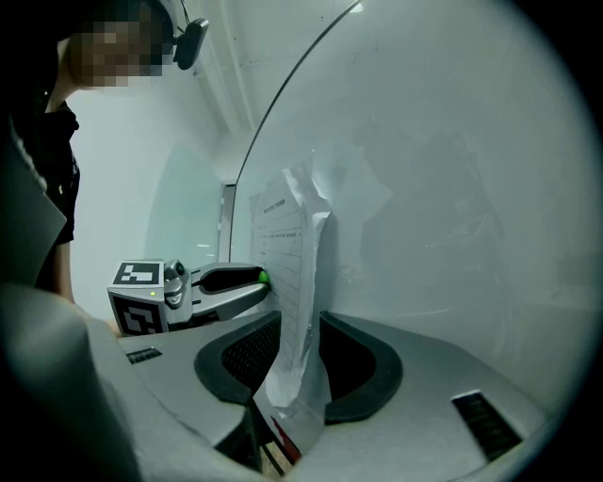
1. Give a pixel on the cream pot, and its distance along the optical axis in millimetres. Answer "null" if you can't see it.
null
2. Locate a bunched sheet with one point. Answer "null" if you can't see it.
(290, 253)
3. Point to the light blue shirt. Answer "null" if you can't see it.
null
